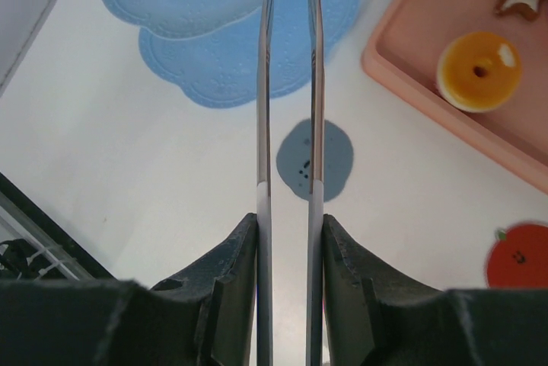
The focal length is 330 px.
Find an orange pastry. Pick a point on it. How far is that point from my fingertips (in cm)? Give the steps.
Where the fingertips would meet: pixel (291, 220), depth ~ 14.9 cm
Orange pastry: pixel (479, 64), depth ~ 28.3 cm
Ahead = object depth - fingertip depth = 28.3 - 14.9 = 13.4 cm
Right of the fingertips ~ 16.2 cm
Down from the fingertips ~ -12.0 cm
Total distance = sqrt(ahead**2 + right**2 + down**2) = sqrt(13.4**2 + 16.2**2 + (-12.0)**2) = 24.2 cm
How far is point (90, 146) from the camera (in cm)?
41.5
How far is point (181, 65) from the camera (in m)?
0.38
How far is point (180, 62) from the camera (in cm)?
37.9
